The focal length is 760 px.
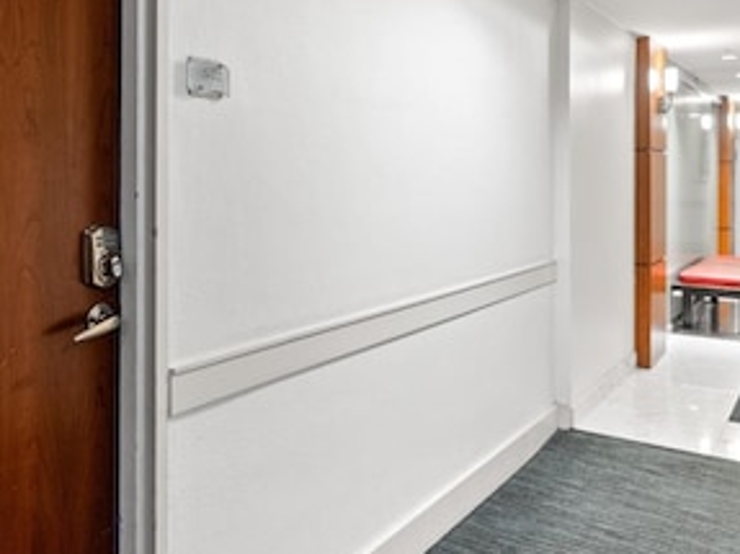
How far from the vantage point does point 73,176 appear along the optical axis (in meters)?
1.70

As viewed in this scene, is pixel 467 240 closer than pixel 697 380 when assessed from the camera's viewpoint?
Yes

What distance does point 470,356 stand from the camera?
3601 mm

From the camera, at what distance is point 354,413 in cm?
272

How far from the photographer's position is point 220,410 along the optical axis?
6.87 ft

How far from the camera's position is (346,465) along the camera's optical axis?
106 inches

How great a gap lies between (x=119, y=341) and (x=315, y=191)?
83 centimetres

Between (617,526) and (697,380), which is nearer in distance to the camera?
(617,526)

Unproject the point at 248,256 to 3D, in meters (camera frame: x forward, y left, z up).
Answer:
(2.13, 0.35, 0.06)

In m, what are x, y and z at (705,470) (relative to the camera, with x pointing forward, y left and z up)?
(4.32, -1.67, -0.95)

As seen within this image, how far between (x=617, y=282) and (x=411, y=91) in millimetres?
3423

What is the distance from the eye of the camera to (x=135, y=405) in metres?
1.84

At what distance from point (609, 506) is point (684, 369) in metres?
2.99

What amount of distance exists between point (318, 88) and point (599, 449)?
299 centimetres

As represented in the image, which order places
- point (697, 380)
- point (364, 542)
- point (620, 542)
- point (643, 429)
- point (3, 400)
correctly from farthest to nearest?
1. point (697, 380)
2. point (643, 429)
3. point (620, 542)
4. point (364, 542)
5. point (3, 400)

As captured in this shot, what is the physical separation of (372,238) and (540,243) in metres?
1.93

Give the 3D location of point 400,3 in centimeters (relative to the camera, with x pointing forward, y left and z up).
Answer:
(283, -11, 105)

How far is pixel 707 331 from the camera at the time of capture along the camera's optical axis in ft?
26.5

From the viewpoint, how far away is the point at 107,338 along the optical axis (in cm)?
183

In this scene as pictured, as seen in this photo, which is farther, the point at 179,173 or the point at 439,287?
the point at 439,287

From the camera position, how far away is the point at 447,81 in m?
3.21

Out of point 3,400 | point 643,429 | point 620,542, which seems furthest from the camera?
point 643,429

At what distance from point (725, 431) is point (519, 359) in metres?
1.57
